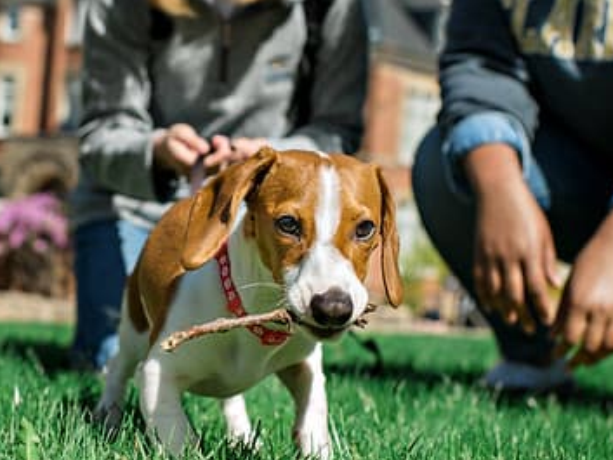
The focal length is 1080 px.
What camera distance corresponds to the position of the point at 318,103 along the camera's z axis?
3.97 meters

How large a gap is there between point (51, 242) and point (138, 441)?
1738 centimetres

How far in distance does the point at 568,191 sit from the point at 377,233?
207 centimetres

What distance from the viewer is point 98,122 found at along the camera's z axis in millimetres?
3904

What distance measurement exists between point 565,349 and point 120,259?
168 cm

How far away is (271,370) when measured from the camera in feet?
7.60

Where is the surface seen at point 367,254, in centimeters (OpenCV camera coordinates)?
(12, 5, 209)

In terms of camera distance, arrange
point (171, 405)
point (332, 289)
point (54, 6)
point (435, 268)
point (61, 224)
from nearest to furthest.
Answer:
1. point (332, 289)
2. point (171, 405)
3. point (61, 224)
4. point (435, 268)
5. point (54, 6)

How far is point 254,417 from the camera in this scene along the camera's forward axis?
300 centimetres

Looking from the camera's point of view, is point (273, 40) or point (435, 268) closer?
point (273, 40)

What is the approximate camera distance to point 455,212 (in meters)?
3.95

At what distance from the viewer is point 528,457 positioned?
2.53m

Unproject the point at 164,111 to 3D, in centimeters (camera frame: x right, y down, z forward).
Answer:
(-54, -45, 408)

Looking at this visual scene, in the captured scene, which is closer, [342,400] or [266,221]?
[266,221]

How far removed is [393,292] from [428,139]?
209 centimetres

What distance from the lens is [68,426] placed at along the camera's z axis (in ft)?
7.50

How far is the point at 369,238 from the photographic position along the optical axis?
2.10 m

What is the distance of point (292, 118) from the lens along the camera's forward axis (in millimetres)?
4070

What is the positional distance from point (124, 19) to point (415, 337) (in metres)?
7.18

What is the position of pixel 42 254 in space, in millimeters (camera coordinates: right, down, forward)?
(-4716, 436, 18946)

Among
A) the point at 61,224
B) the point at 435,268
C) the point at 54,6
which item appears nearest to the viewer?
the point at 61,224

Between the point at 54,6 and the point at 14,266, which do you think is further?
the point at 54,6

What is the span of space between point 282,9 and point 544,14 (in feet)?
3.12
